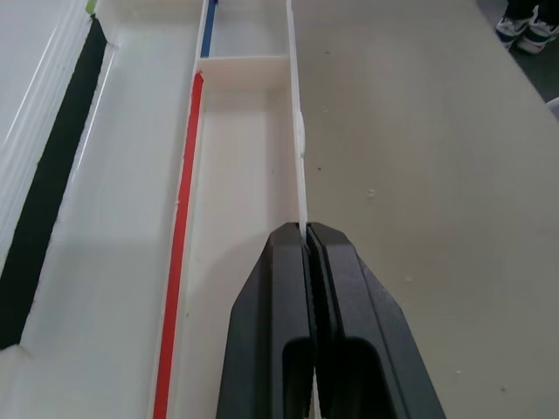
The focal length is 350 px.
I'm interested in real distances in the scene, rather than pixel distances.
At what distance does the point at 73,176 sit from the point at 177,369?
76 millimetres

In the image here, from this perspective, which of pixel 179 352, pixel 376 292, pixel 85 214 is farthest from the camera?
pixel 85 214

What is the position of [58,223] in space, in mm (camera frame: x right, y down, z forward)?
(-73, 3, 112)

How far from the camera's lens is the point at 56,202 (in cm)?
11.3

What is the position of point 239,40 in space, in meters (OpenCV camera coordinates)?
(-0.017, -0.075, 0.147)

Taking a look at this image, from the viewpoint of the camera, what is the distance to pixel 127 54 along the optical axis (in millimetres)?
147

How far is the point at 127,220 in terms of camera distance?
11.3 cm

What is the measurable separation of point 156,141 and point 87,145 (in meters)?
0.03

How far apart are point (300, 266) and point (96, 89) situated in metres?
0.12

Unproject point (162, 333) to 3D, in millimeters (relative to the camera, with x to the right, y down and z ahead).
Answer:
(-33, 34, 96)

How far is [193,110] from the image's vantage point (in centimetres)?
13.2

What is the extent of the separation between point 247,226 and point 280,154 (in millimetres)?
30

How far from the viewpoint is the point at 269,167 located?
0.12m

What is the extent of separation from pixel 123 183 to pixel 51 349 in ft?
0.18

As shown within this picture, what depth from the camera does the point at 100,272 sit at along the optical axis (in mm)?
105

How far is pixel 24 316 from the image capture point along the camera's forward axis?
0.10 m

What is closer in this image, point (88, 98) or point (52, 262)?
point (52, 262)

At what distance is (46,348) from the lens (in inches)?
3.78

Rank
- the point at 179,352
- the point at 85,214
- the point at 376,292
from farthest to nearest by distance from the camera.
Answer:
1. the point at 85,214
2. the point at 179,352
3. the point at 376,292

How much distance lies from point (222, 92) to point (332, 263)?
9.5 centimetres

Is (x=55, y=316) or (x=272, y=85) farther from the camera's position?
(x=272, y=85)

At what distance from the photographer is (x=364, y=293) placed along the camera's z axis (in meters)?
0.07
